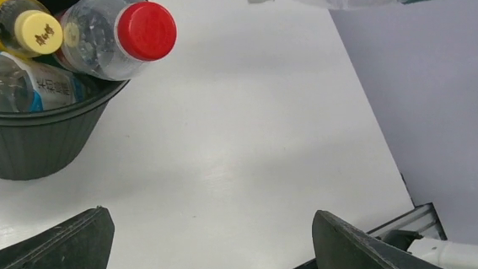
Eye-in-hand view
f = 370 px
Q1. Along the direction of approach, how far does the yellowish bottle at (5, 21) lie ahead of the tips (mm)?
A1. 178 millimeters

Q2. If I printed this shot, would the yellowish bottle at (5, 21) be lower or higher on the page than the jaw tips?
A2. Higher

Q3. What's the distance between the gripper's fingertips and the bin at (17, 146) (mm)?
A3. 278 millimeters

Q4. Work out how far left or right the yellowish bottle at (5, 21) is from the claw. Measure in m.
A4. Left 0.160 meters

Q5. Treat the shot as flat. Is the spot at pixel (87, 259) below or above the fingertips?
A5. Below

